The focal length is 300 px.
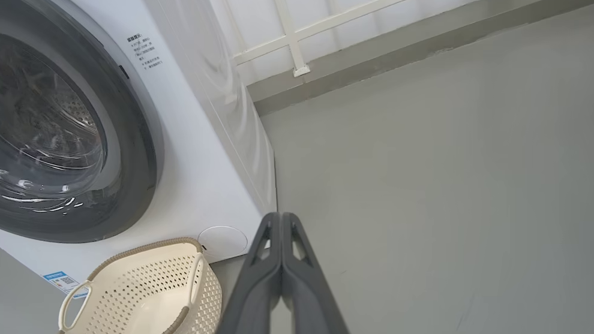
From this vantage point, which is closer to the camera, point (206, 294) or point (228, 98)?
point (206, 294)

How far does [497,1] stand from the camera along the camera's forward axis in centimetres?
113.2

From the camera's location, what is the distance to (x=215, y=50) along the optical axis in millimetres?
585

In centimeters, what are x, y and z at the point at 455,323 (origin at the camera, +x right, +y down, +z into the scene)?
(22.2, 22.0, 42.2)

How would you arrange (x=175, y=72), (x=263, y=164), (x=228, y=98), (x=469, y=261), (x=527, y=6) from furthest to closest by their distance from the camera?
(x=527, y=6) > (x=263, y=164) > (x=228, y=98) > (x=469, y=261) > (x=175, y=72)

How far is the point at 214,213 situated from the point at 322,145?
448mm

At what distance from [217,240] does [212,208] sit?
0.301 feet

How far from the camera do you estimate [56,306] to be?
28.50 inches

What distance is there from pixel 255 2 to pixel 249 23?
0.231 feet

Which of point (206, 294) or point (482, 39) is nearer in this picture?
point (206, 294)

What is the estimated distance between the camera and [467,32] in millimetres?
1100

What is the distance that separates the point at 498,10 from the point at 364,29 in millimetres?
462

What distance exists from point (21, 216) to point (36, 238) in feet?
0.188

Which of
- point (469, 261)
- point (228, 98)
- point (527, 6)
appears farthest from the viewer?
point (527, 6)

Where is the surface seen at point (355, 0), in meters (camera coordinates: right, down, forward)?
(0.213, -0.610, 1.099)

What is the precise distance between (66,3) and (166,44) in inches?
4.85

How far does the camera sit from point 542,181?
0.555 m

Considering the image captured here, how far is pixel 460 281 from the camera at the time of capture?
0.465m

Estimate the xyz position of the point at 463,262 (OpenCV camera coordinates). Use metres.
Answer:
(0.266, 0.153, 0.488)

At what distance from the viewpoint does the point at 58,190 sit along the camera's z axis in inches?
19.49

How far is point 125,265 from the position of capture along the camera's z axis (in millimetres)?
602

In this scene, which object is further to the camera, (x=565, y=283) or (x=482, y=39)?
(x=482, y=39)

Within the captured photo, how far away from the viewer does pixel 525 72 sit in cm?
84.4
